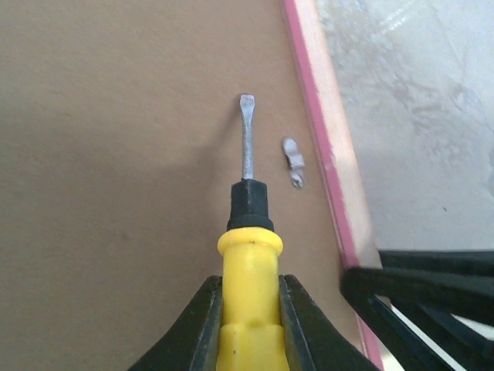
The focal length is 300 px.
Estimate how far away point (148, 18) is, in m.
0.127
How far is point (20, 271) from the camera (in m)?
0.093
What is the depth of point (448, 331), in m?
0.131
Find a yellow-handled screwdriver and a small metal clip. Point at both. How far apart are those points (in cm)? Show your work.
Yellow-handled screwdriver: pixel (248, 232), depth ≈ 8.8 cm
Small metal clip: pixel (292, 162), depth ≈ 15.2 cm
Gap across the image ≈ 3.4 cm
Depth gap = 15.2 - 8.8 = 6.4 cm
Total distance = sqrt(gap across the image^2 + depth gap^2) = sqrt(3.4^2 + 6.4^2) = 7.2 cm
